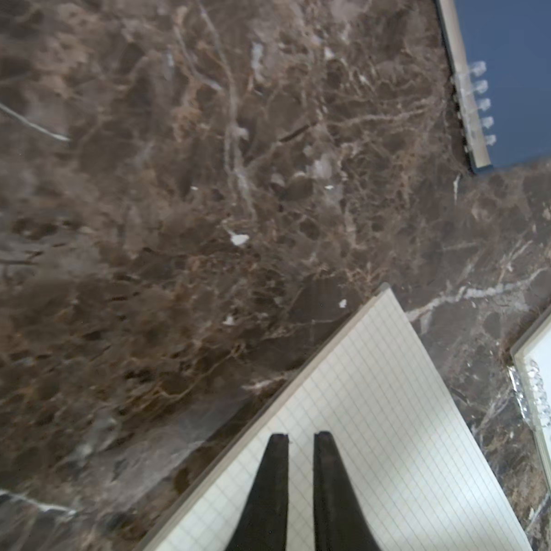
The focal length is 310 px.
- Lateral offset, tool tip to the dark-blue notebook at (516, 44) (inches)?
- 5.4 inches right.
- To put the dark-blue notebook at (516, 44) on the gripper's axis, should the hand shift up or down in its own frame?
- Up.
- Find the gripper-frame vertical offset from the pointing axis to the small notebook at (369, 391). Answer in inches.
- 1.1 inches down.
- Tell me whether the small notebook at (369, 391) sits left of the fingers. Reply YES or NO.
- NO.
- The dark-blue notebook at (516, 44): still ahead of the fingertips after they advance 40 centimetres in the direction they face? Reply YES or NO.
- NO.
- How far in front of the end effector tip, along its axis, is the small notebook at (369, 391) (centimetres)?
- Around 4.8 centimetres.
